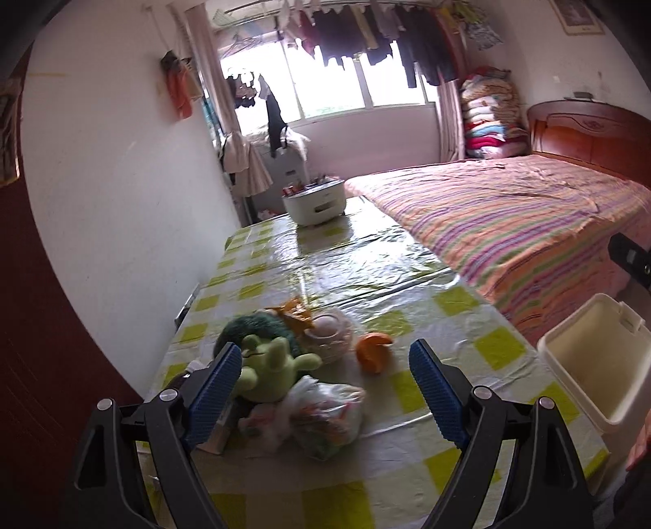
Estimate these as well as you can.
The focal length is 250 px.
Input: To head to the striped cover @ (509,220), should the green plush toy move down or up in the image?
Output: up
Input: Which way, closer to the camera or farther from it, must the white organiser box @ (315,202) be carried to arrive at the orange peel?
Output: closer
Input: Against the striped cover @ (509,220), is the white organiser box @ (315,202) nearer to or farther from the camera? Reply closer or farther.
Output: farther
Input: Would a person carrying the round white cup over to the striped cover @ (509,220) have to move it toward the right or the left side of the photo?
Output: right
Input: Can you tell whether the striped cover @ (509,220) is farther from the camera or closer to it than the green plush toy?
Output: farther
